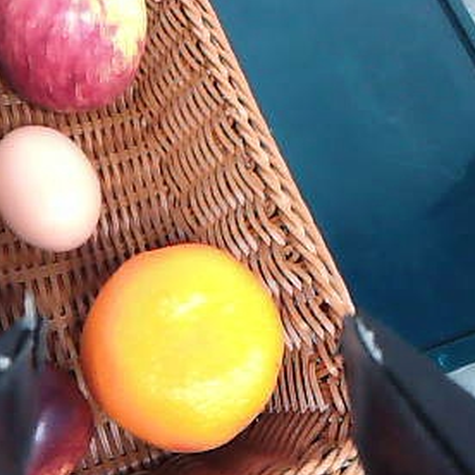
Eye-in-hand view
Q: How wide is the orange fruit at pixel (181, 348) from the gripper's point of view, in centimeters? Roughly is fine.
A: ~7 centimeters
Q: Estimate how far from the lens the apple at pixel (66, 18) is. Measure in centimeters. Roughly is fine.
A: ~33 centimeters
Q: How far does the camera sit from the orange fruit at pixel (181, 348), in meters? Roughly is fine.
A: ~0.28 meters
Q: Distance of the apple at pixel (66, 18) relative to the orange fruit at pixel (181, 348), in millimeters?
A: ~143 millimeters
